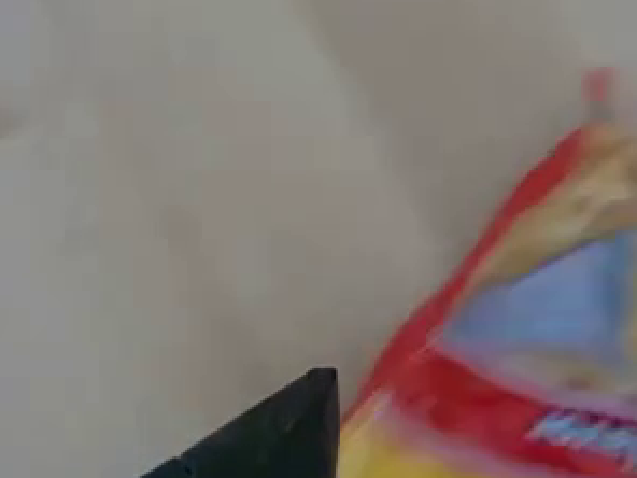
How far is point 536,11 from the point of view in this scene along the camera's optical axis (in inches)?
6.05

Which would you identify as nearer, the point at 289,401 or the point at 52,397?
the point at 289,401

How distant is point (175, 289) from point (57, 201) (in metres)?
0.04

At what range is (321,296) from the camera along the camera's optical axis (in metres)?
0.16

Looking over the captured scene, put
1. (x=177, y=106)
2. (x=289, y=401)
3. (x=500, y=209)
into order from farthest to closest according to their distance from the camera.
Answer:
(x=177, y=106), (x=500, y=209), (x=289, y=401)

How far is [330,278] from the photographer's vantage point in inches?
6.16

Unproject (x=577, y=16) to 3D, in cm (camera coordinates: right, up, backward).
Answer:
(5.8, 5.0, -15.1)

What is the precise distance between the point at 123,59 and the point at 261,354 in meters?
0.08

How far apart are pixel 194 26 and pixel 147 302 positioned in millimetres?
64

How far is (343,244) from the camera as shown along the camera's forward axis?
6.17 inches

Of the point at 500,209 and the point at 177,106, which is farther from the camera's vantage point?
the point at 177,106

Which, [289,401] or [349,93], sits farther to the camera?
[349,93]

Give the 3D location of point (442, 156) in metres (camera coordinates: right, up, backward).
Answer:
(0.028, 0.018, -0.154)

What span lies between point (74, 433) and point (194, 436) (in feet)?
0.09

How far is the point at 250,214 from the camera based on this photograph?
0.16 metres

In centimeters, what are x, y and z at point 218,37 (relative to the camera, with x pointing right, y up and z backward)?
(-2.2, 4.6, -16.9)

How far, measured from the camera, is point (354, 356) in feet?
0.50

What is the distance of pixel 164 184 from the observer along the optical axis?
0.17 meters

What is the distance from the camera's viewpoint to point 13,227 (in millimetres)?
174

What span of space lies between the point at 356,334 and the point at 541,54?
2.95 inches

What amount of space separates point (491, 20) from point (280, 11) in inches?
1.91

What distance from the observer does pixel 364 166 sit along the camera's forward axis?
15.8 centimetres

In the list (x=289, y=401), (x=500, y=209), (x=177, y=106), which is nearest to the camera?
(x=289, y=401)
